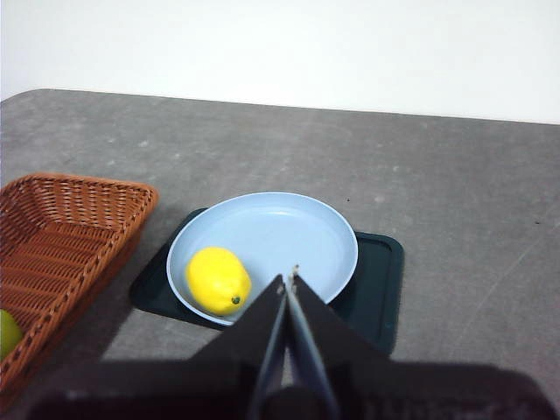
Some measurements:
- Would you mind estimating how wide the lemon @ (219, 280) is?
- approx. 2.0 inches
